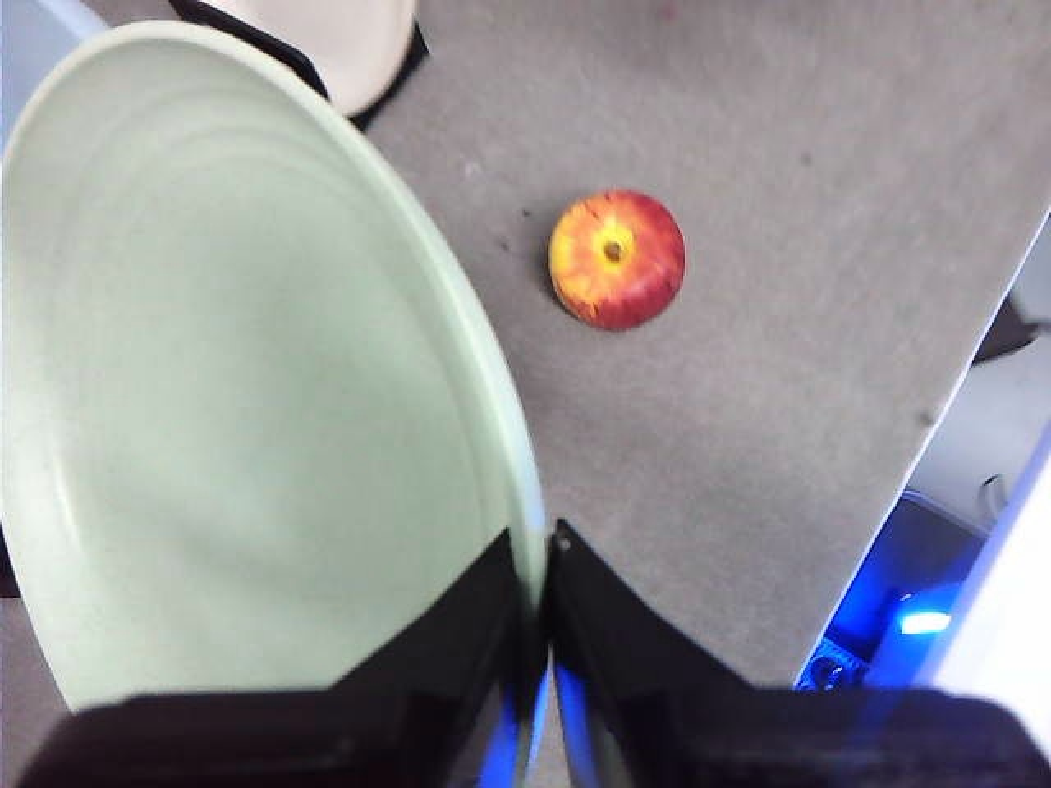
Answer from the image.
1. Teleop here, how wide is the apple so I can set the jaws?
2.7 inches
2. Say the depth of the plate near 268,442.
7.1 inches
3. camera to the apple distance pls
14.7 inches
